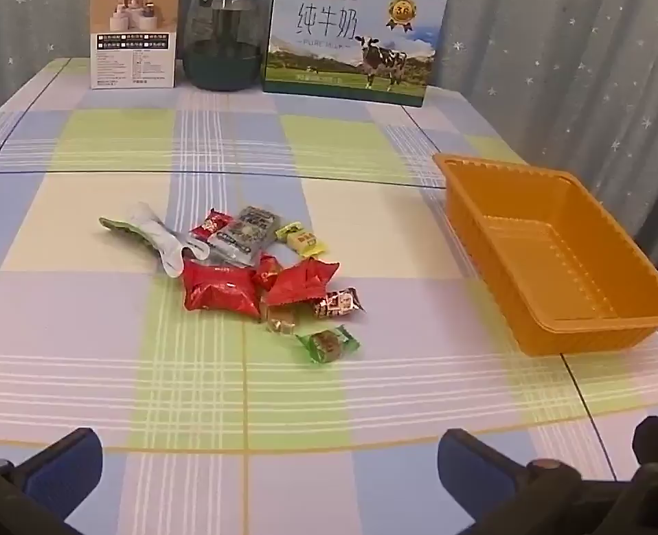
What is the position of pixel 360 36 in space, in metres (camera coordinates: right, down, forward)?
(0.057, -0.364, 0.753)

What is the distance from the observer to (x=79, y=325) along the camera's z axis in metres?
0.362

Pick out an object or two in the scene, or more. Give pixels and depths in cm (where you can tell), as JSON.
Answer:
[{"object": "orange plastic tray", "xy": [594, 328], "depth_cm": 38.0}, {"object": "blue milk box", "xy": [354, 36], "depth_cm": 75.2}, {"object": "white-and-green sachet", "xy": [154, 232], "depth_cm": 43.0}, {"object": "green-wrapped candy", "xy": [330, 345], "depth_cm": 38.2}, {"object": "dark glass jar", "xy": [224, 40]}, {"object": "white carton", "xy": [135, 29], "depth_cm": 67.2}]

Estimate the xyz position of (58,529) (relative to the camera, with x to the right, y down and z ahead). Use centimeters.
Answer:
(-4.0, 3.9, 6.1)

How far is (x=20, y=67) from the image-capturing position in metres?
0.859

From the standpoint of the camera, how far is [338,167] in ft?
2.051

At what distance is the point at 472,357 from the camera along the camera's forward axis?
0.420 m

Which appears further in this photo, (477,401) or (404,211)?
(404,211)

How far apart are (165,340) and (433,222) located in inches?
13.10

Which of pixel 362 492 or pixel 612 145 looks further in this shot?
pixel 612 145

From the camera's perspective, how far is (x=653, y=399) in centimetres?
41.8

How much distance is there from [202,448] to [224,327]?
110mm

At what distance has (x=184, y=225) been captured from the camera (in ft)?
1.587

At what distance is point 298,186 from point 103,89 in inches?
15.08

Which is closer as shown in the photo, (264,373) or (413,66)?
(264,373)

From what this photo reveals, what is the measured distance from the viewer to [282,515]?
284mm

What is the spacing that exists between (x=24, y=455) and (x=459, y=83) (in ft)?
3.426

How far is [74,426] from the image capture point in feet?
0.975
